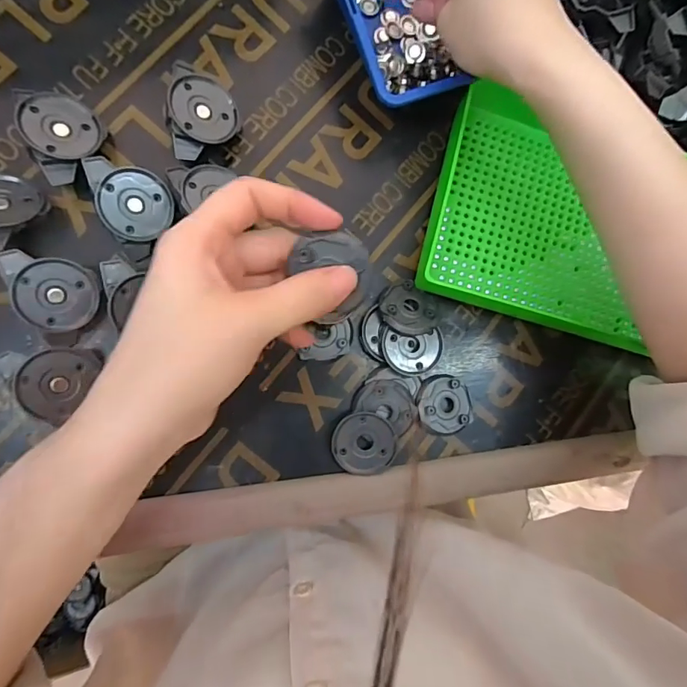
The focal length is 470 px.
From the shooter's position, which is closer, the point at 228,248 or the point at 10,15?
the point at 228,248

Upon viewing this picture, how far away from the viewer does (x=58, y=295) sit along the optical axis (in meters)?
0.287

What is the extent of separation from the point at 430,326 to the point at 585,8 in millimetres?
257

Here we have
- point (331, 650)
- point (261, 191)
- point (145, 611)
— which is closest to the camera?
point (261, 191)

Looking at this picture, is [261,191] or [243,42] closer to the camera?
[261,191]

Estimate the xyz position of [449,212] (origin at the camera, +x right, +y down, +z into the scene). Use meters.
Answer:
(0.077, -0.093, 0.328)

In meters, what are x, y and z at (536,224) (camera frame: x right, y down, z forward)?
(0.142, -0.087, 0.333)

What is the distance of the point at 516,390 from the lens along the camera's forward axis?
1.103 ft

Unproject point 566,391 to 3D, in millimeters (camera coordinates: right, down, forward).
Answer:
(169, 37, 341)

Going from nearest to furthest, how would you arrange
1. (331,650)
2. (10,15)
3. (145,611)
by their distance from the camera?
(331,650), (10,15), (145,611)

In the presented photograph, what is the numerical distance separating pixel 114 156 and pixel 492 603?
36.1 centimetres

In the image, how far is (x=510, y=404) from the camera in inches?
13.20

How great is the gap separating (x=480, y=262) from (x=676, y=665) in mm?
243

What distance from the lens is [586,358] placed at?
34.5cm

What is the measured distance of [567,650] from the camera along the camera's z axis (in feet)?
0.699

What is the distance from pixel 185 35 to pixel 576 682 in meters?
0.436

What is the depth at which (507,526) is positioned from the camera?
110.4 cm

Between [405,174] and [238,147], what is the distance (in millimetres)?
118

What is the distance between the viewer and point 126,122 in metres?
0.318

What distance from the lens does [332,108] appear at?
0.336m

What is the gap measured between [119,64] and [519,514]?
113.6 cm

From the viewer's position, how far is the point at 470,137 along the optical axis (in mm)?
334

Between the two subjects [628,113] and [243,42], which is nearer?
[628,113]
